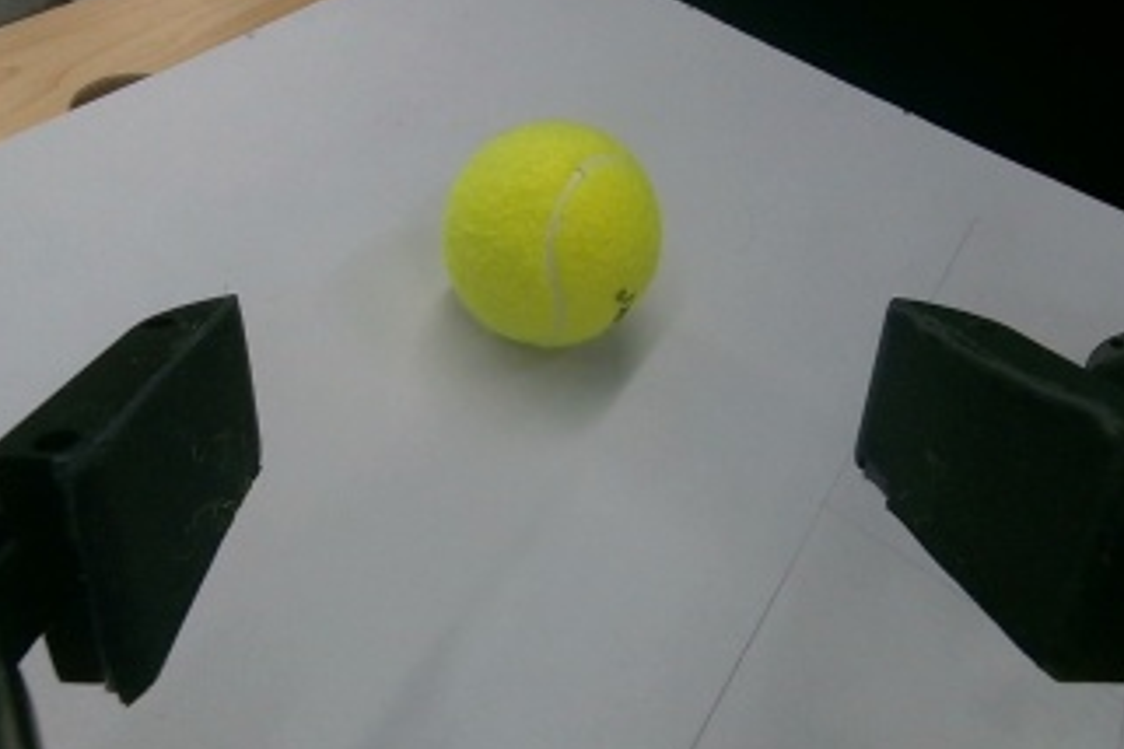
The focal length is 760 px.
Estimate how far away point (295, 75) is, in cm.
32.4
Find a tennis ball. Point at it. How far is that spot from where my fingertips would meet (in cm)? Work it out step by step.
Where the fingertips would meet: pixel (544, 373), depth ≈ 10.8 cm
Tennis ball: pixel (551, 211), depth ≈ 20.4 cm
Ahead = object depth − fingertip depth = 20.4 − 10.8 = 9.6 cm
Right of the fingertips ≈ 0.6 cm
Down from the fingertips ≈ -4.7 cm
Total distance = √(ahead² + right² + down²) = √(9.6² + 0.6² + (-4.7)²) = 10.7 cm
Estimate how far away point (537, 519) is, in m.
0.212
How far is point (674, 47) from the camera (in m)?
0.384
